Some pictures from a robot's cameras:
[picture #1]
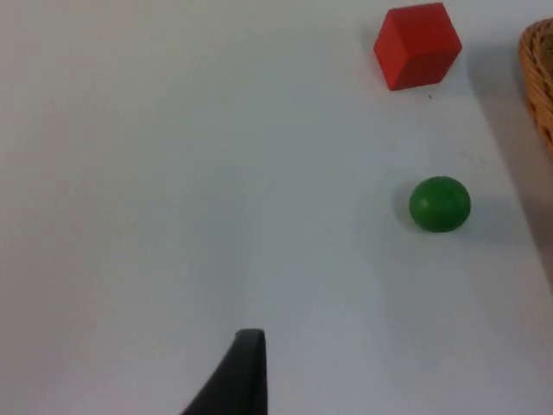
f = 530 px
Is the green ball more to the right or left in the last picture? right
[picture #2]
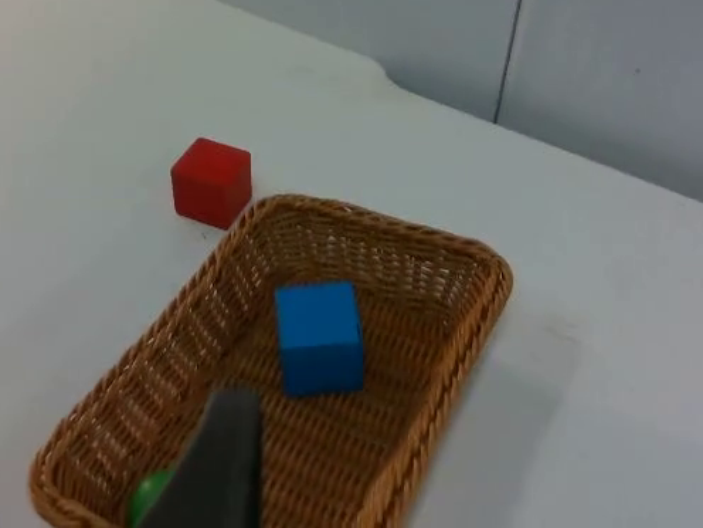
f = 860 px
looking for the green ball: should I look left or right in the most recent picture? left
